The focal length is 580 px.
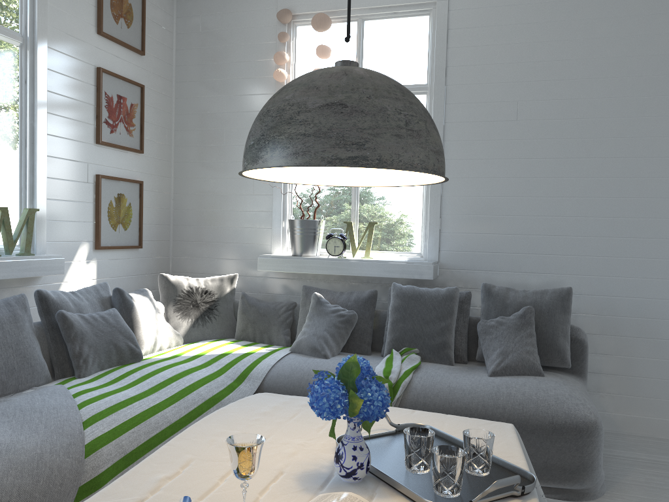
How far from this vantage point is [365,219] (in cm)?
498

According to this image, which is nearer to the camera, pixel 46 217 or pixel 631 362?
pixel 46 217

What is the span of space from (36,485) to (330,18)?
13.8ft

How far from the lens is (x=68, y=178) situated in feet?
13.8

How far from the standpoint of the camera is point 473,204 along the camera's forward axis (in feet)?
15.2

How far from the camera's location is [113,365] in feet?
11.9

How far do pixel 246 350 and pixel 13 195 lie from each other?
1890 mm

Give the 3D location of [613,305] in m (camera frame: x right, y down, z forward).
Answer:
(2.10, 0.33, 4.36)

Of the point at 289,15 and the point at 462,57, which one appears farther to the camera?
the point at 289,15

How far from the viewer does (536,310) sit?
4.07 meters

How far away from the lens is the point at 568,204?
443 cm

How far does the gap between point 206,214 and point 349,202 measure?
1355 millimetres

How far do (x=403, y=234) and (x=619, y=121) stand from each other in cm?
183

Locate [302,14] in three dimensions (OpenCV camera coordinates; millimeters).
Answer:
(-275, -2142, 5029)

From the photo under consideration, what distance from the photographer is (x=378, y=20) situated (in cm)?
489

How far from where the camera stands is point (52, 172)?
4.05 m

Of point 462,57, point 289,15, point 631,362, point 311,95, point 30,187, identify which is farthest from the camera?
point 289,15

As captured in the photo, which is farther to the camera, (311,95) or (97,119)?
(97,119)

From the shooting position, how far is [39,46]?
3883 millimetres

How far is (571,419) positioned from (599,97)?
2.48 meters

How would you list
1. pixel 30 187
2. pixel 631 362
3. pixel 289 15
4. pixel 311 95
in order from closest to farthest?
pixel 311 95, pixel 30 187, pixel 631 362, pixel 289 15

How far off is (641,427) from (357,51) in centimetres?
372

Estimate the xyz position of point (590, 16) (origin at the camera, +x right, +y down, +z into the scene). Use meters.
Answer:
(1.92, -1.84, 4.34)
